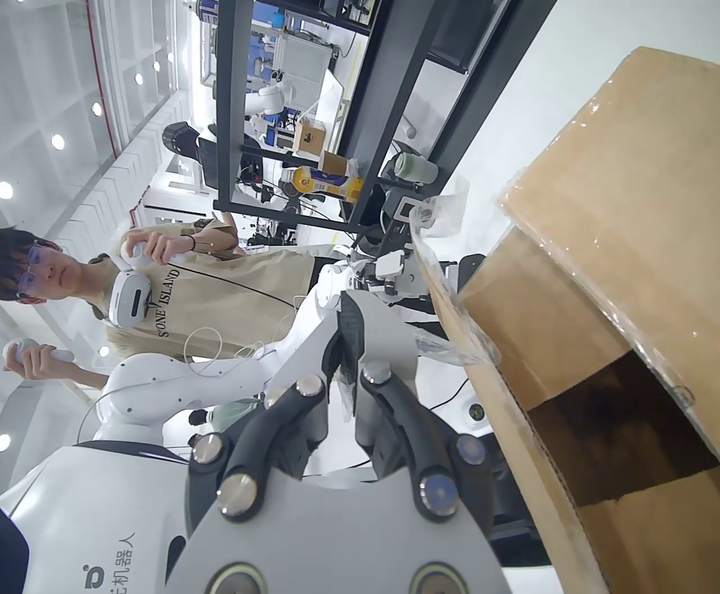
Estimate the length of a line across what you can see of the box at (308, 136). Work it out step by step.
Actual span ≈ 18.8 cm
Edge pixels: (294, 134), (324, 139)
Apparent span = √((324 − 294)² + (139 − 134)²) = 30 px
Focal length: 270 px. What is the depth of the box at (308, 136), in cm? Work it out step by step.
Distance = focal length × actual span ÷ apparent span = 270 × 18.8 ÷ 30 = 169.2 cm
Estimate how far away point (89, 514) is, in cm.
26.1
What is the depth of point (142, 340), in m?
0.79
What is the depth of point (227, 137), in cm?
52.4
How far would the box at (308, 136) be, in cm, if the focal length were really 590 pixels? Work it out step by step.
Distance = focal length × actual span ÷ apparent span = 590 × 18.8 ÷ 30 = 369.7 cm
